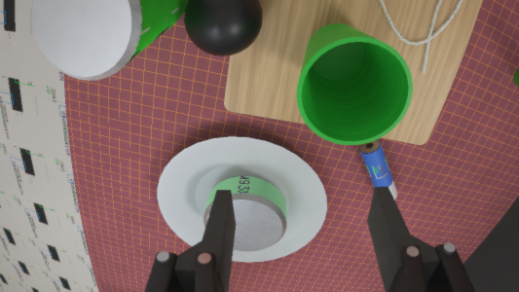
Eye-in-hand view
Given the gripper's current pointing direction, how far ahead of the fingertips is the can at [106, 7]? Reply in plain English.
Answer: 5.5 cm ahead.
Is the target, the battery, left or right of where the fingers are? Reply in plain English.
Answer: Right!
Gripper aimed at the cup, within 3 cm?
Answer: Nope.
